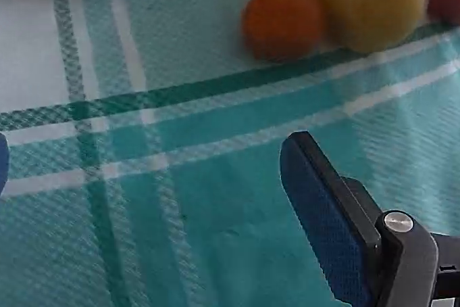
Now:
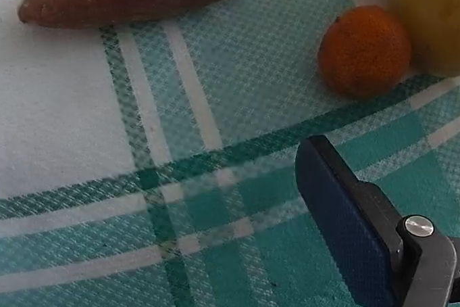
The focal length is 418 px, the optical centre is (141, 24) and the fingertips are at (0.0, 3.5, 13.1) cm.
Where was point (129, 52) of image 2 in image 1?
[74, 3]
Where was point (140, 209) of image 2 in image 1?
[70, 136]
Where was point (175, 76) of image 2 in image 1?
[112, 26]
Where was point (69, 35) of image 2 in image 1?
out of view
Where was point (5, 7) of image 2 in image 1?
out of view
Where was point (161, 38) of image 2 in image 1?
out of view
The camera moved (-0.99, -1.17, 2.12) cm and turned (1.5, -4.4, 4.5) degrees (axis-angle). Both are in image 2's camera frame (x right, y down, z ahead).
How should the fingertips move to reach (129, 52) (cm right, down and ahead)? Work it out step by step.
Same point in image 1: (74, 3)
Lens distortion: small
Corrected for the turn = (74, 3) rotated by (-1.5, 4.4, -4.5) degrees = (106, 18)
Shift in y = 18 − 52 = -34 px
Pixels from centre = 18 − 24 = -6 px
Depth = (focal length × move down − pixels from centre × move ahead) / shift = (418 × (-1.17) − (-6) × 2.12) / (-34) = (-489.06 − (-12.72)) / (-34) = -476.34 / (-34) = 14.0 cm
Right of the camera = (x − centre x) × depth / focal length = (129 − 141) × 14.0 / 418 = -0.4 cm
Down from the camera = (y − centre y) × depth / focal length = (52 − 24) × 14.0 / 418 = 0.9 cm
Offset = (right, down, depth) − fingertips = (-0.4, 0.9, 14.0) − (0.0, 3.5, 13.1) = (-0.4, -2.6, 0.9) cm
Between the fingers? no
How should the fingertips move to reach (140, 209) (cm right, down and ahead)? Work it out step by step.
Same point in image 1: (70, 136)
Lens distortion: too large to triangulate
Depth by eye ≈ 11.2 cm
Right of the camera ≈ 0.0 cm
Down from the camera ≈ 5.3 cm
Offset = (right, down, depth) − fingertips = (0.0, 5.3, 11.2) − (0.0, 3.5, 13.1) = (0.0, 1.8, -1.9) cm
Between the fingers? maybe
